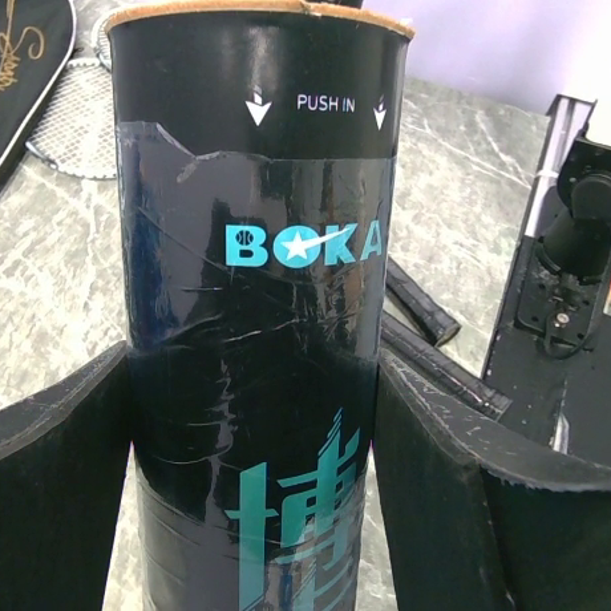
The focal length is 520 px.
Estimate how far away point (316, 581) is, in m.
0.127
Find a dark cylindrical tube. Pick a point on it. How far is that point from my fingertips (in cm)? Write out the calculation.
Where the fingertips would meet: at (257, 357), depth ≈ 14.9 cm
Dark cylindrical tube: at (258, 105), depth ≈ 9.3 cm
Forward = object depth - fingertip depth = 9.3 - 14.9 = -5.6 cm
Right of the fingertips ≈ 0.2 cm
Down from the fingertips ≈ -5.2 cm
Distance = √(forward² + right² + down²) = √((-5.6)² + 0.2² + (-5.2)²) = 7.6 cm
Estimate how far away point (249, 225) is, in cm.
9.8
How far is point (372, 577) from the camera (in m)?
0.344
